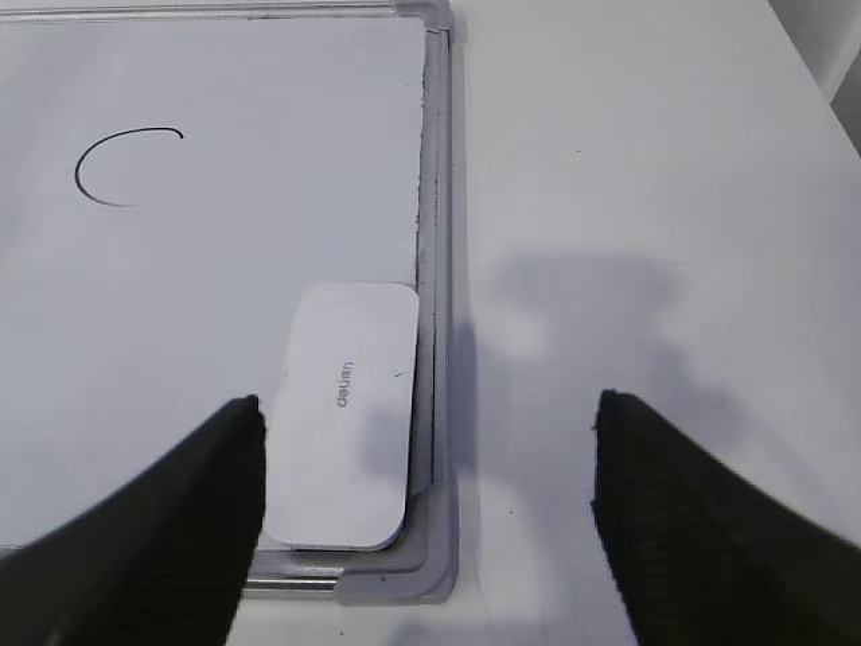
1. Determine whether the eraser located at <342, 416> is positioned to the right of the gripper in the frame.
no
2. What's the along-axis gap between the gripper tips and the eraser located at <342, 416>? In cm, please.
14.0
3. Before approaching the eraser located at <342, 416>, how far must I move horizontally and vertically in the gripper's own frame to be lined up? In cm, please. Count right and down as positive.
[-3.4, 9.1]
